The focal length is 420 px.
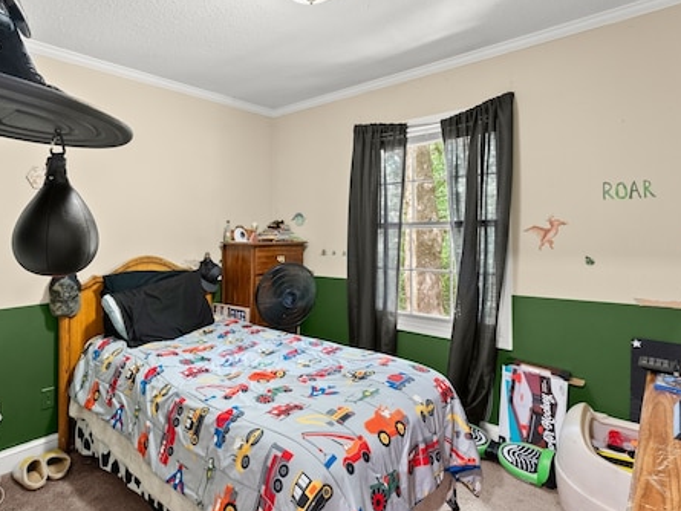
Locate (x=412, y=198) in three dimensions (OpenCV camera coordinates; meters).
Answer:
(0.53, -0.45, 3.33)

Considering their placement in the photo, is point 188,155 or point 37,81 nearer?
point 37,81

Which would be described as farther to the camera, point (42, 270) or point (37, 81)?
point (42, 270)

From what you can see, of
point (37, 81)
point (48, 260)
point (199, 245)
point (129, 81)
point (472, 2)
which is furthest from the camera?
point (199, 245)

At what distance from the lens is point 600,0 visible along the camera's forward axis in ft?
7.71

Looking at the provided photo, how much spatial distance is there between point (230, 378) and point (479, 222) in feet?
6.13

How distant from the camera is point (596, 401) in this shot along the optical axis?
267 cm

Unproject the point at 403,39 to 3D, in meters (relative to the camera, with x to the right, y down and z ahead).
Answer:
(0.38, -1.37, 2.64)

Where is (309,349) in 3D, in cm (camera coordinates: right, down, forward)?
(-21, 57, 259)

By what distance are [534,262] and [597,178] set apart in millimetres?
588

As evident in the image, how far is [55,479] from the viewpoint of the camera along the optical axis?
7.47 feet

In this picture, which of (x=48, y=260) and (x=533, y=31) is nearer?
(x=48, y=260)

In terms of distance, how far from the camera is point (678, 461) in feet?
4.10

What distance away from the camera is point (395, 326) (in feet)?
10.9

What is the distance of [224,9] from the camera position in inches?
84.3

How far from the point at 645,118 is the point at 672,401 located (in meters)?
1.54

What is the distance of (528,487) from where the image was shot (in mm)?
2572

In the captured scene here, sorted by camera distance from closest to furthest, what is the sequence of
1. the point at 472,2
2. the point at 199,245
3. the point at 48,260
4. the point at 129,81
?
the point at 48,260, the point at 472,2, the point at 129,81, the point at 199,245

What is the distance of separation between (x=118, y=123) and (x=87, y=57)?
2.60m

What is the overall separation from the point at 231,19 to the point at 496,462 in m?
3.08

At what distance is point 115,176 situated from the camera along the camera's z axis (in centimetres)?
280

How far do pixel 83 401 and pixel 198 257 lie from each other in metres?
1.39

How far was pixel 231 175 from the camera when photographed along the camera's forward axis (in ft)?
12.1
